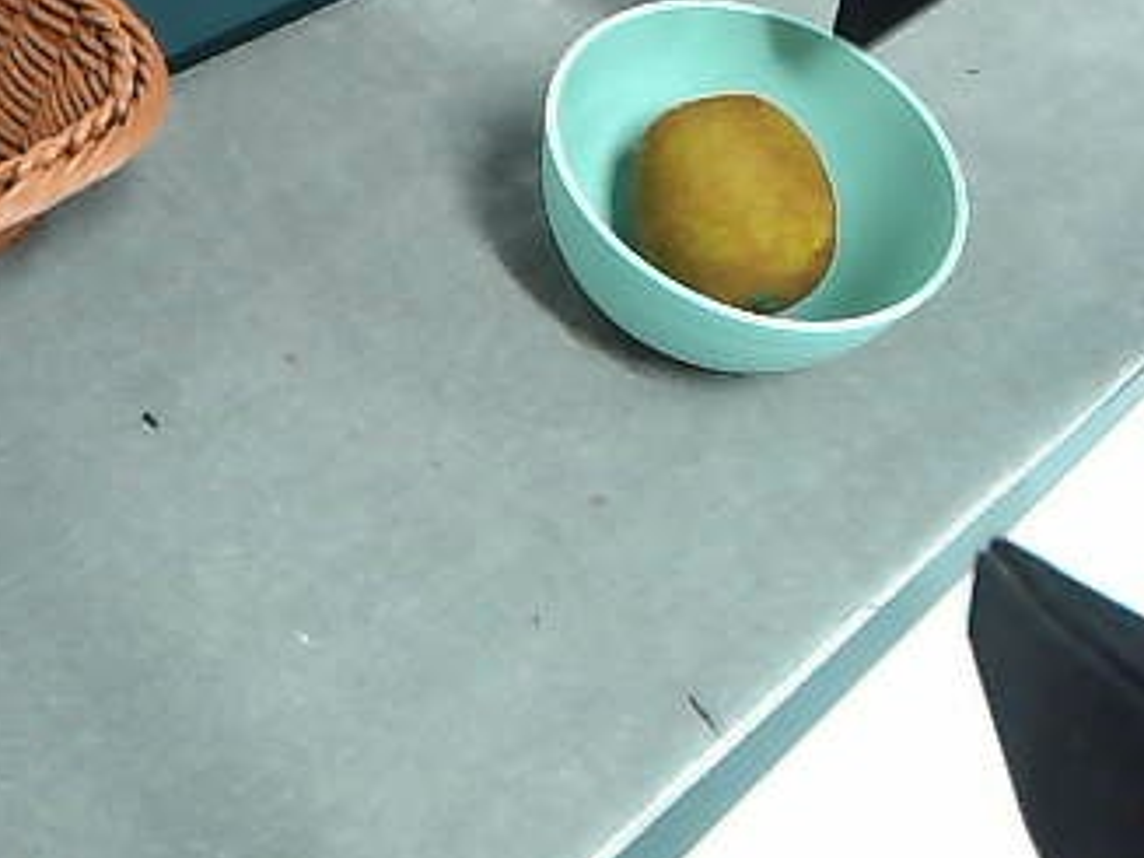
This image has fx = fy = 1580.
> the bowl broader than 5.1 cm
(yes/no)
Yes.
